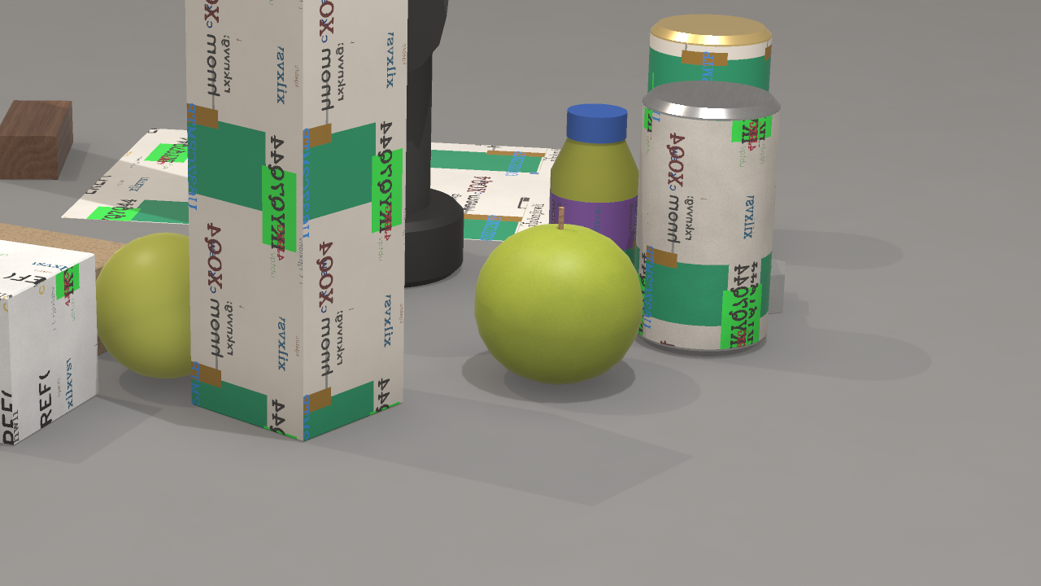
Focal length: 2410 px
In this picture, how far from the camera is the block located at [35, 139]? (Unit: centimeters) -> approx. 142 centimetres
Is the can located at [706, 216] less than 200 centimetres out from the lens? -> yes
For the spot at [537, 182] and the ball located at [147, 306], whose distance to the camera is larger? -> the spot at [537, 182]
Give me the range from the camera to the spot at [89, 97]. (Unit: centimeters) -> approx. 163 centimetres
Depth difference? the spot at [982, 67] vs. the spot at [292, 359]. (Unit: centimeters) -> approx. 76 centimetres
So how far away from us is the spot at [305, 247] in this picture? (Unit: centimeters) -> approx. 101 centimetres
